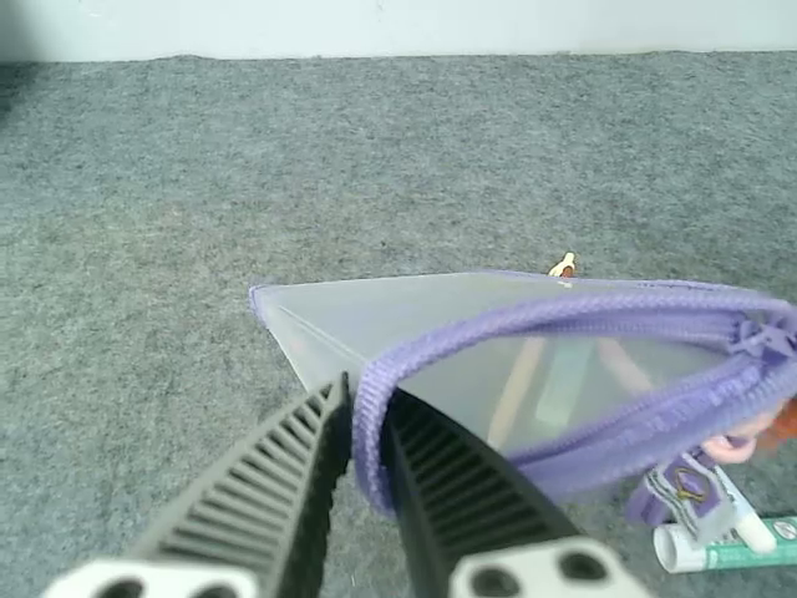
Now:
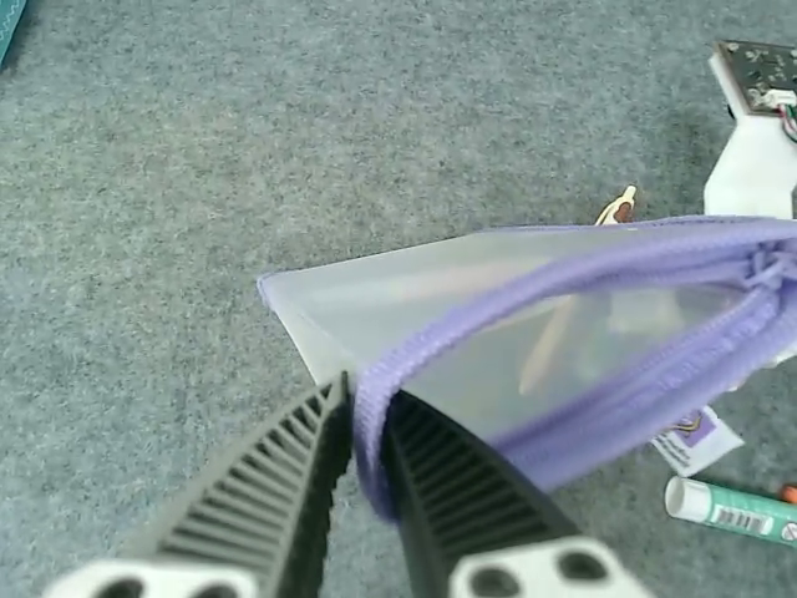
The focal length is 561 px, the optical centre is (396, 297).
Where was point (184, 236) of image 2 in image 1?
[122, 322]
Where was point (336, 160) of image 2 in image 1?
[280, 246]
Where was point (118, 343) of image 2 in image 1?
[39, 435]
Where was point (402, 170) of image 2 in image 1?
[346, 251]
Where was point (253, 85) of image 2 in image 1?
[199, 188]
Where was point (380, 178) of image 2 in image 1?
[324, 260]
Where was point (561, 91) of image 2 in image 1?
[487, 180]
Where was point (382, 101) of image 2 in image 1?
[323, 196]
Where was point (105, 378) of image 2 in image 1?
[20, 474]
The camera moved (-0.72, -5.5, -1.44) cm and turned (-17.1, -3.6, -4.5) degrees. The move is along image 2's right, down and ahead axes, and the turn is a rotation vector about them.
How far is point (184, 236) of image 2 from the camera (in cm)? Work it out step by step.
In image 1: (122, 322)
Lens distortion: small
With the camera's turn undone = (122, 322) rotated by (17.1, 3.6, 4.5) degrees = (161, 132)
Shift in y = 132 - 236 = -104 px
Pixels from centre = 132 - 297 = -165 px
Depth = (focal length * move down - pixels from centre * move ahead) / shift = (561 * (-5.5) - (-165) * (-1.44)) / (-104) = (-3085.5 - 237.6) / (-104) = -3323.1 / (-104) = 32.0 cm
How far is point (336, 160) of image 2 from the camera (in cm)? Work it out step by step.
In image 1: (280, 246)
Lens distortion: small
With the camera's turn undone = (280, 246) rotated by (17.1, 3.6, 4.5) degrees = (321, 60)
Shift in y = 60 - 160 = -100 px
Pixels from centre = 60 - 297 = -237 px
Depth = (focal length * move down - pixels from centre * move ahead) / shift = (561 * (-5.5) - (-237) * (-1.44)) / (-100) = (-3085.5 - 341.28) / (-100) = -3426.78 / (-100) = 34.3 cm
